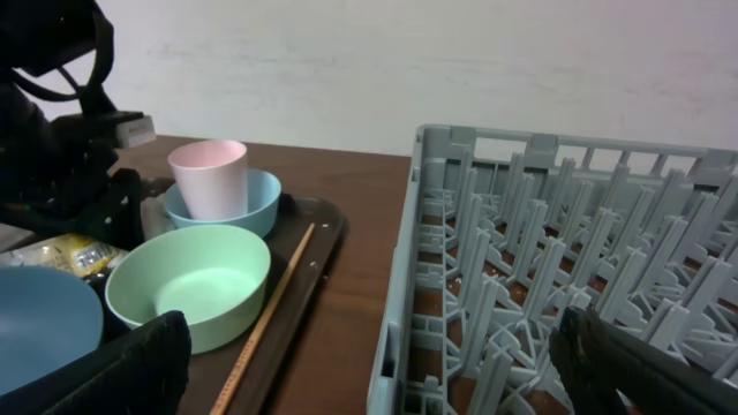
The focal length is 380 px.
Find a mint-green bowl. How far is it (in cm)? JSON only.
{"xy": [196, 271], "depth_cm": 33.9}
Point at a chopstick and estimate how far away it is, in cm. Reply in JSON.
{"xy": [234, 376], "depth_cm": 25.7}
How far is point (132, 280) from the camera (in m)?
0.30
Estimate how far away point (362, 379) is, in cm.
26.6
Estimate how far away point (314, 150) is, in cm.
62.2
